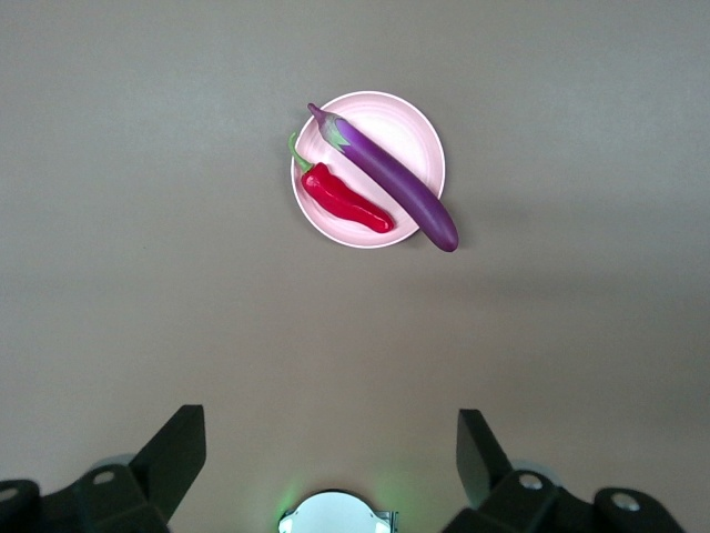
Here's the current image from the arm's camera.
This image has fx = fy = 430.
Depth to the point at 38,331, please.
about 26 in

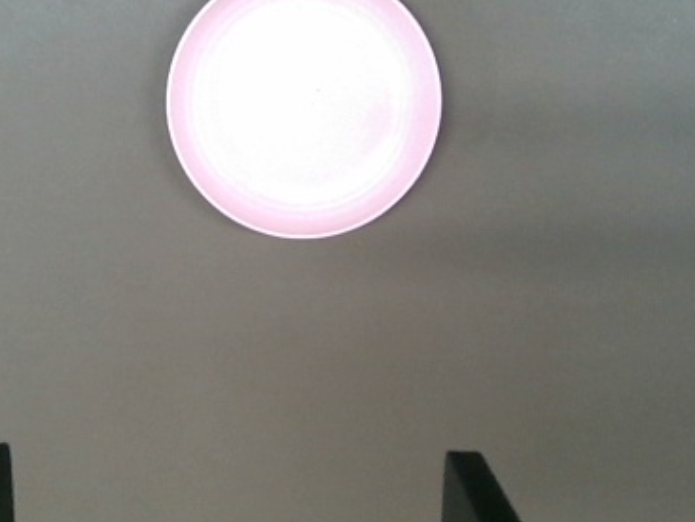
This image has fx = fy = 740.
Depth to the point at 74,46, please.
about 21 in

